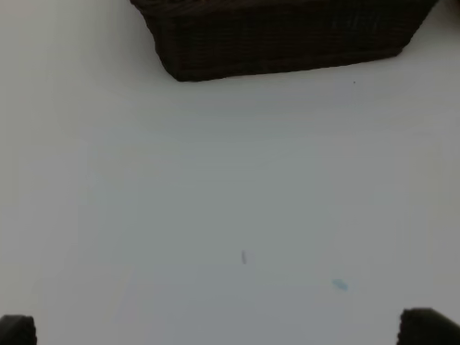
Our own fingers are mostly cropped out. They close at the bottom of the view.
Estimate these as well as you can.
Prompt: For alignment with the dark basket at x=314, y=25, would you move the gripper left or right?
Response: Right

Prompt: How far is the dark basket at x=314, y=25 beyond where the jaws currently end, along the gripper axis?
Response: 32.9 centimeters

